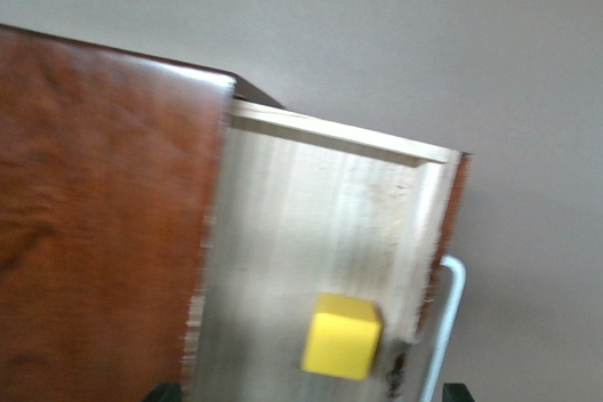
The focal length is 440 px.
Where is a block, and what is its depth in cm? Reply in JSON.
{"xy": [344, 335], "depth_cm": 33.6}
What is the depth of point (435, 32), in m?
0.454
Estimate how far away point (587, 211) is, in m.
0.492
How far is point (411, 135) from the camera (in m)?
0.473
